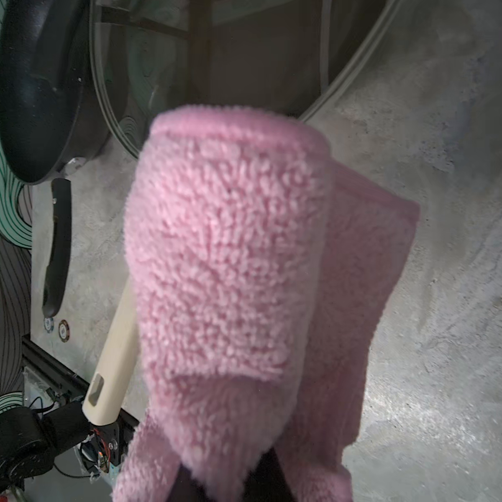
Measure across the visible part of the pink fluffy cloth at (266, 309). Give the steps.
True size ≈ 6.8 cm
Edge pixels: (260, 456), (276, 116)
Size in pixels = sqrt((276 - 260)^2 + (456 - 116)^2) = 340 px
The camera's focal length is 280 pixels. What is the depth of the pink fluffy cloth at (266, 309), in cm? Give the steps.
Depth = focal length * true size / size in pixels = 280 * 6.8 / 340 = 5.6 cm
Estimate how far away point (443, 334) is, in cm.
21.0
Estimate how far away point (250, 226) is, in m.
0.056
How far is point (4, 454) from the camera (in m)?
0.365
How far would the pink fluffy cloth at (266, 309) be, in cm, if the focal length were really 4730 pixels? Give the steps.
Depth = focal length * true size / size in pixels = 4730 * 6.8 / 340 = 94.6 cm
